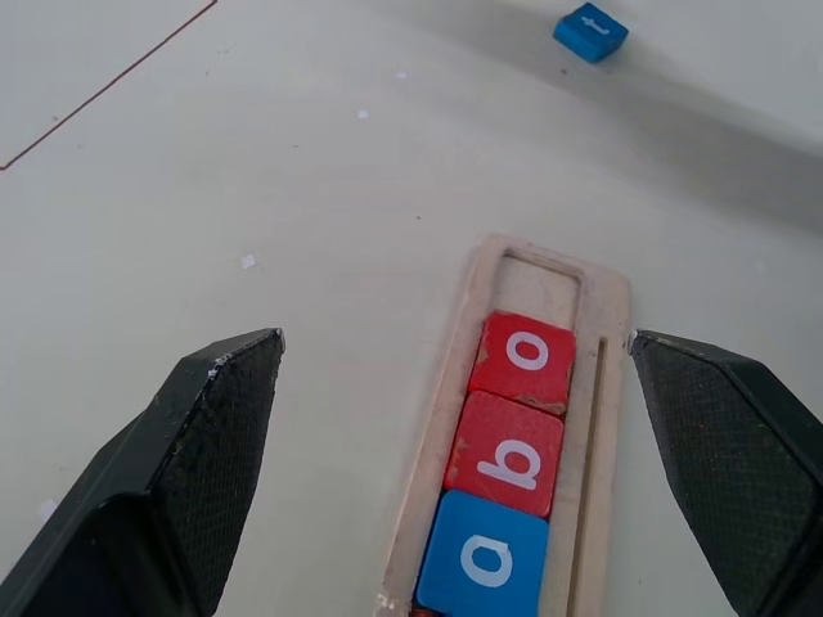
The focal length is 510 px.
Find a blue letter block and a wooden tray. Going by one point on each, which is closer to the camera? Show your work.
Blue letter block: at (484, 559), depth ≈ 13.2 cm
Wooden tray: at (518, 277), depth ≈ 19.3 cm
Comparison: 13.2 < 19.3
Closer: blue letter block
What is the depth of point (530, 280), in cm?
19.2
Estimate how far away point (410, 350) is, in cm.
17.2
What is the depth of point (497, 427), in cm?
15.2
